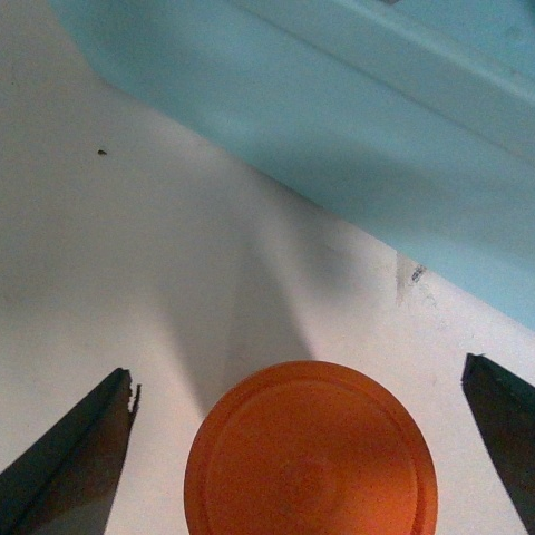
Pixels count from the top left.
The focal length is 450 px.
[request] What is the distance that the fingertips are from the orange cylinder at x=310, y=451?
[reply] About 0.021 m.
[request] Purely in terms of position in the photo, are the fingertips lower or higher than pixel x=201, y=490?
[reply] Higher.
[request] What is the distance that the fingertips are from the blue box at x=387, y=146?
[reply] About 0.063 m.
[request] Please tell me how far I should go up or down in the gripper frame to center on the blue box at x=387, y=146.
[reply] 0.041 m up.
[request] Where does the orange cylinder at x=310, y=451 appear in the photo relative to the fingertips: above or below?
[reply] Below.
